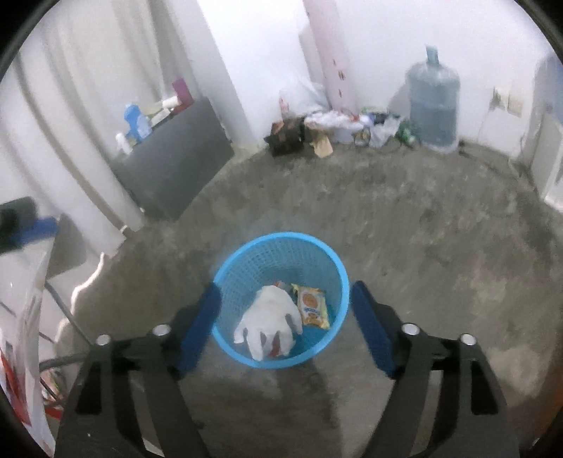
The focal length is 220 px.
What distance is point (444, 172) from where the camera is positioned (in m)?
0.713

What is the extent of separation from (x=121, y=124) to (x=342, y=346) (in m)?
1.369

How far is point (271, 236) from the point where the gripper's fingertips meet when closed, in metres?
0.333

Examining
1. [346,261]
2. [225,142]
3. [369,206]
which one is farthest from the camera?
[225,142]

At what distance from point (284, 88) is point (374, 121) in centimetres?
54.4

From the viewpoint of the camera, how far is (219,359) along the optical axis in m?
0.508

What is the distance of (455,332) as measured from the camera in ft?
1.256

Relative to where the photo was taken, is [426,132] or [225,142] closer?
[426,132]

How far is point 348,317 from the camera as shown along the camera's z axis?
1.646 ft

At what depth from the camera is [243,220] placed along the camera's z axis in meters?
0.820

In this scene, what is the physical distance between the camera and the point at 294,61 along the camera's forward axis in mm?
1040

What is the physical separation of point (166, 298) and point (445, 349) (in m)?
0.822

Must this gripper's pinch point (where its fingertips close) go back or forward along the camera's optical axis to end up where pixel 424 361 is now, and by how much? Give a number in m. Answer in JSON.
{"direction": "back", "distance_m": 0.071}

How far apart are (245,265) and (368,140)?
80.6 cm

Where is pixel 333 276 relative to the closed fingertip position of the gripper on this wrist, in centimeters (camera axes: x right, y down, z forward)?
(8.6, 4.5, 26.9)

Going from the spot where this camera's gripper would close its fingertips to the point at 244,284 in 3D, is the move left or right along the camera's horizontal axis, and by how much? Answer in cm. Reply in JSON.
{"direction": "left", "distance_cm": 9.4}

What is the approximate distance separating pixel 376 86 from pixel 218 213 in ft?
3.470

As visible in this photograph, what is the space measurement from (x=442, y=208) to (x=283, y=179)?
2.119ft

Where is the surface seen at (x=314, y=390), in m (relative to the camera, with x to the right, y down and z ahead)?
(0.061, 0.366, 0.408)

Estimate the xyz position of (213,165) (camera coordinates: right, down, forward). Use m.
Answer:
(-0.401, -0.366, 1.097)

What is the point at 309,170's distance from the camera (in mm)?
905

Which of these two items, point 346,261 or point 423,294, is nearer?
point 423,294

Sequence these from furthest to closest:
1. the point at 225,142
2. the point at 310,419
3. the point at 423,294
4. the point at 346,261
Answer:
1. the point at 225,142
2. the point at 346,261
3. the point at 423,294
4. the point at 310,419

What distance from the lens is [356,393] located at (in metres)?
0.377

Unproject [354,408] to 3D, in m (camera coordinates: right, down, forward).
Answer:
(0.151, 0.398, 0.355)

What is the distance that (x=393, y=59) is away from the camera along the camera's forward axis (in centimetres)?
72.8
